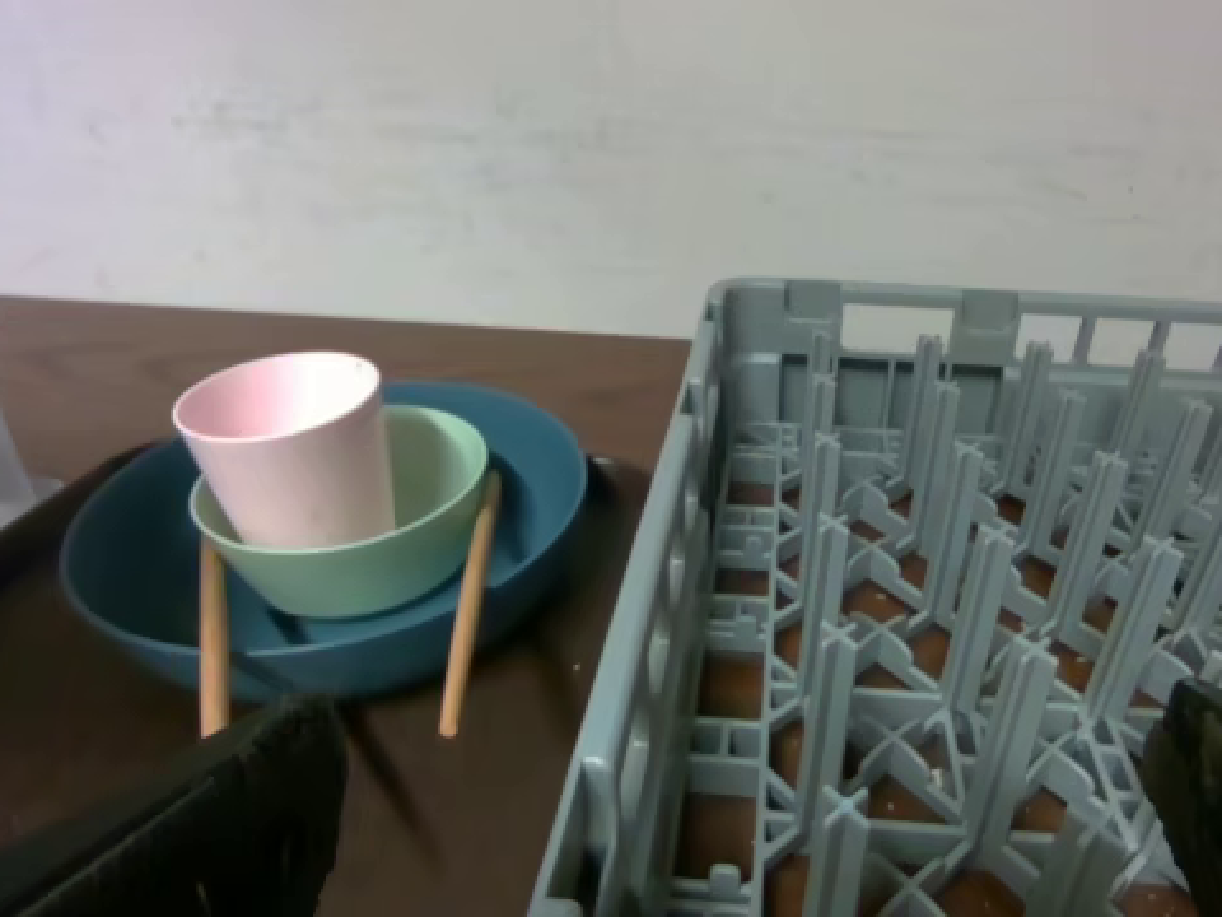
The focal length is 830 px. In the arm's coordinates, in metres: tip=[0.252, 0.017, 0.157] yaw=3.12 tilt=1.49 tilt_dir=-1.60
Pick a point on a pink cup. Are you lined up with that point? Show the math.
Pink cup: at (258, 457)
Where the gripper would land, going straight down: below the picture
Offset right in the picture ~ -0.172 m
Offset up in the picture ~ 0.192 m
Picture right, in the arm's axes = (cos(yaw), sin(yaw)) = (cos(3.12), sin(3.12)) = (-1.000, 0.022)
Picture up, in the arm's axes = (-sin(yaw), cos(yaw)) = (-0.022, -1.000)
Move = offset right * picture right + offset up * picture up = -0.172 * (-1.000, 0.022) + 0.192 * (-0.022, -1.000) = (0.168, -0.196) m
Target = tip + move = (0.252, 0.017) + (0.168, -0.196) = (0.420, -0.179) m
Distance to move = sqrt(0.168**2 + (-0.196)**2) = 0.258 m
Lined up (within 0.02 m)? 0.258 >= 0.02, so no
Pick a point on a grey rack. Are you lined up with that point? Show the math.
Grey rack: at (986, 533)
Where the gripper would land, going straight down: below the picture
Offset right in the picture ~ 0.081 m
Offset up in the picture ~ 0.155 m
Picture right, in the arm's axes = (cos(yaw), sin(yaw)) = (cos(3.12), sin(3.12)) = (-1.000, 0.022)
Picture up, in the arm's axes = (-sin(yaw), cos(yaw)) = (-0.022, -1.000)
Move = offset right * picture right + offset up * picture up = 0.081 * (-1.000, 0.022) + 0.155 * (-0.022, -1.000) = (-0.084, -0.153) m
Target = tip + move = (0.252, 0.017) + (-0.084, -0.153) = (0.168, -0.136) m
Distance to move = sqrt((-0.084)**2 + (-0.153)**2) = 0.175 m
Lined up (within 0.02 m)? 0.175 >= 0.02, so no
